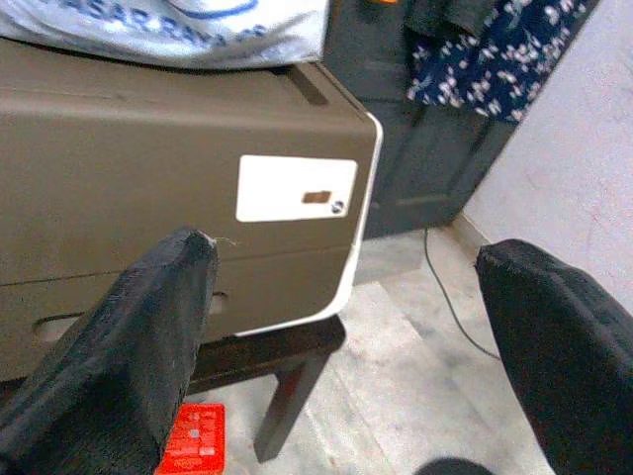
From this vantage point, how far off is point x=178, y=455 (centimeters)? about 65.4 centimeters
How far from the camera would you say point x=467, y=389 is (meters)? about 1.031 meters
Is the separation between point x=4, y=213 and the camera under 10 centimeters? no
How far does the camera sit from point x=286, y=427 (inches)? about 27.5 inches
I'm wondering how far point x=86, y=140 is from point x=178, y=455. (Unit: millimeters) about 602 millimeters
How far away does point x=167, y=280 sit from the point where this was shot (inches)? about 2.8 inches
